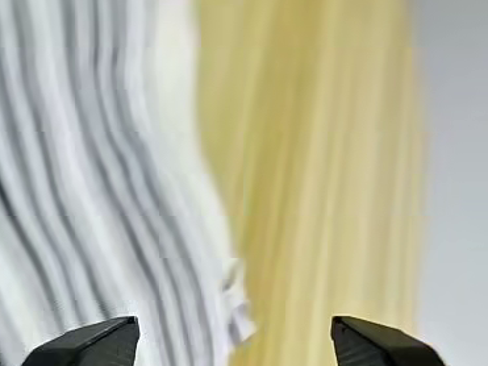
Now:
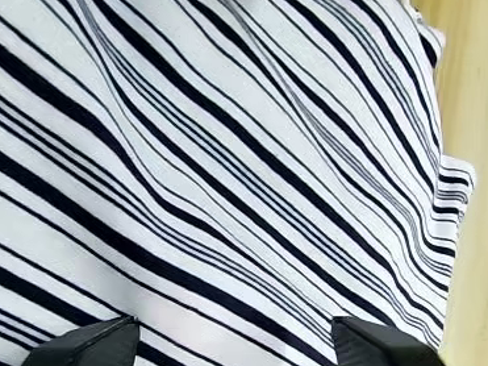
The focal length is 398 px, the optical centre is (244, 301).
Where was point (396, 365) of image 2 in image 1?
on the gripper
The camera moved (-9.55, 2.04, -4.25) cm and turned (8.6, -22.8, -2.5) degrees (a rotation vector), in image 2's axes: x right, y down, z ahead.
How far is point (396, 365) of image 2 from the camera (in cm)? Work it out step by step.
In image 1: it moves with the camera, so can't triangulate
Depth by eye ≈ 6.7 cm
